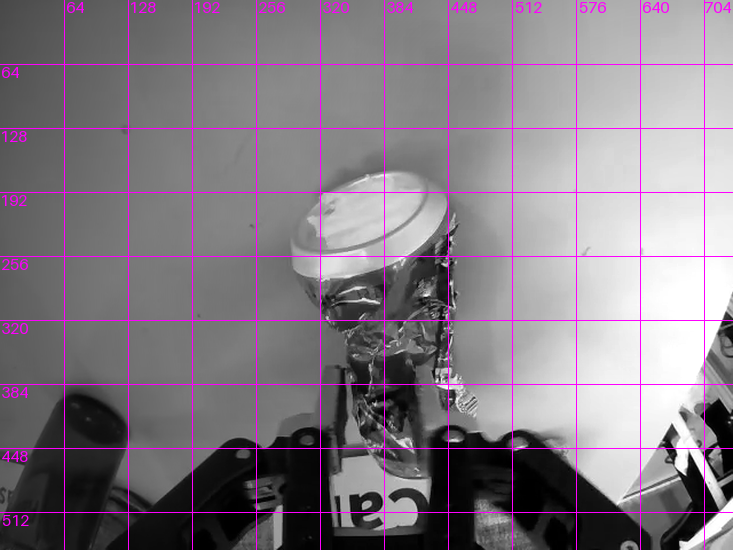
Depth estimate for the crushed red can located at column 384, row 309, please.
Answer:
126 millimeters
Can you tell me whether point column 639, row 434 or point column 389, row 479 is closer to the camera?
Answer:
point column 389, row 479
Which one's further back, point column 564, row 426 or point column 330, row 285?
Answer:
point column 564, row 426
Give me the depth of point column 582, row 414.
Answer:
240 millimeters
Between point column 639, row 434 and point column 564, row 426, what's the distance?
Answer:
91 millimeters
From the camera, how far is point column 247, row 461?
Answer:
94 millimeters
